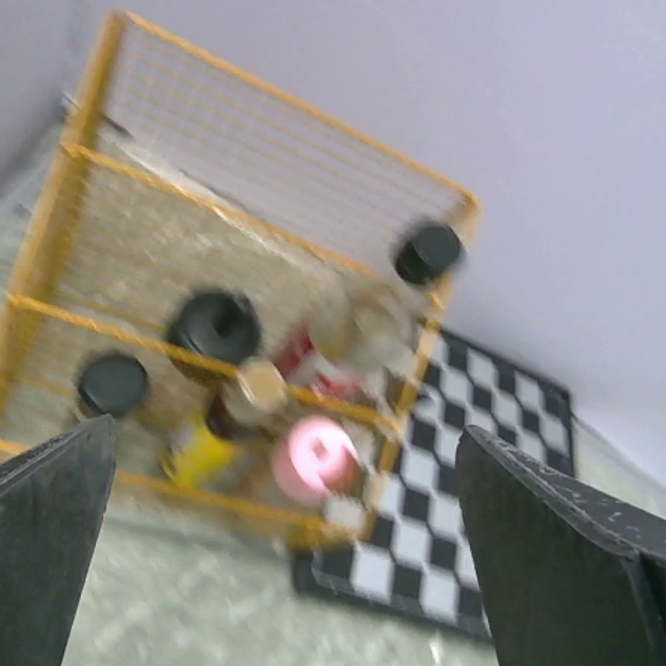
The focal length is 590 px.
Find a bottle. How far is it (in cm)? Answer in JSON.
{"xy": [355, 335], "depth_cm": 34.4}
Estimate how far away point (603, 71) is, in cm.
41.8
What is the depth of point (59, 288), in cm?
49.5
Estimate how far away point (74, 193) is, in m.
0.402
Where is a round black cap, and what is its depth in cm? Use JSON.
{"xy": [111, 382], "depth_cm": 33.7}
